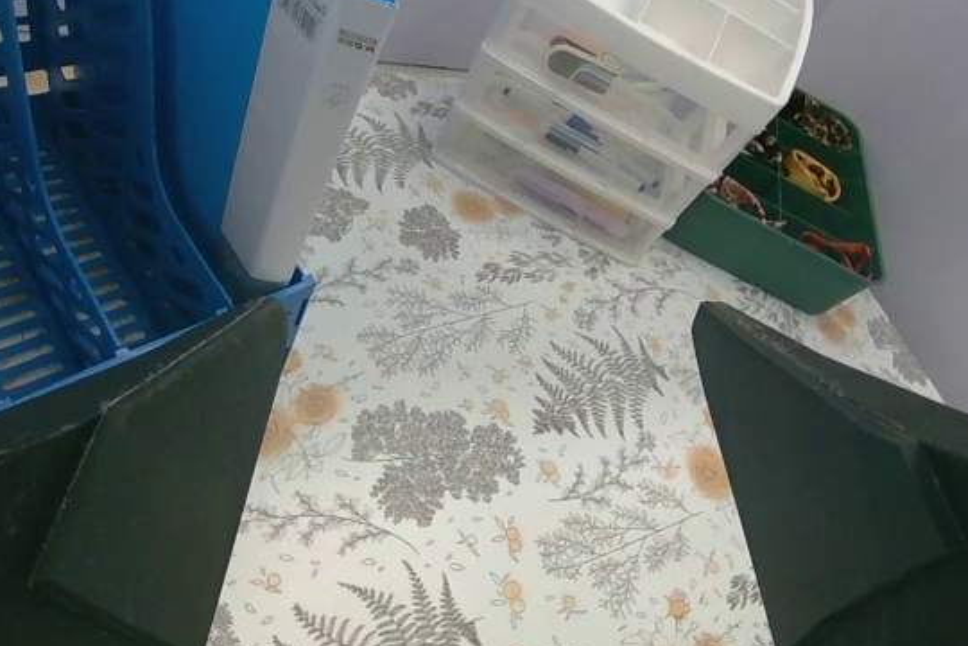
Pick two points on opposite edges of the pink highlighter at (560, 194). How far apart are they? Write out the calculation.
Physical size: about 12.1 cm
Endpoints: (519, 172), (627, 231)
Size in the image = sqrt((627 - 519)^2 + (231 - 172)^2) = 123 px
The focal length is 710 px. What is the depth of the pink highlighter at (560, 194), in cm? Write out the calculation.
Depth = focal length * physical size / size in the image = 710 * 12.1 / 123 = 69.8 cm
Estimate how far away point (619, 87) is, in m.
0.582
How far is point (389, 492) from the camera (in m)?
0.477
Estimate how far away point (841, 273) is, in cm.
71.2
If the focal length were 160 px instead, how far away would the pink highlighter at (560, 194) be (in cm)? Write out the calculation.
Depth = focal length * physical size / size in the image = 160 * 12.1 / 123 = 15.7 cm
